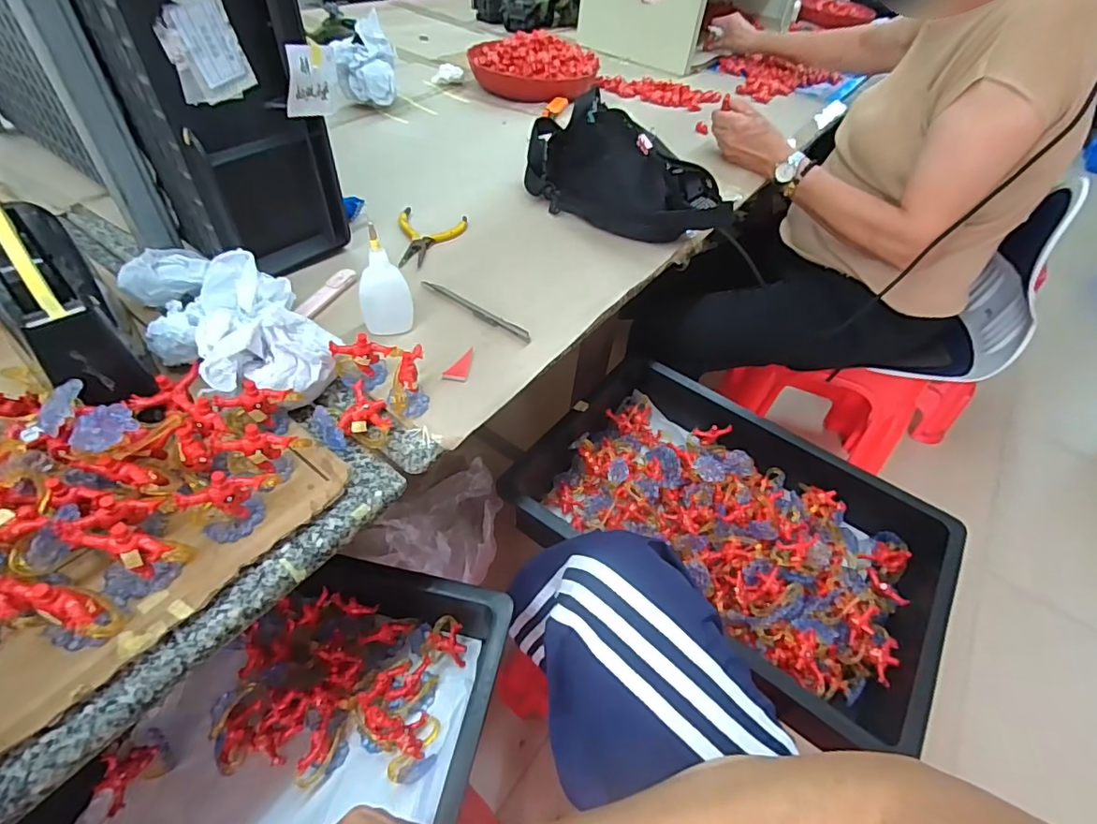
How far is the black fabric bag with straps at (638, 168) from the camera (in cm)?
66.2
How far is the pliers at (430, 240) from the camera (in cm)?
60.9
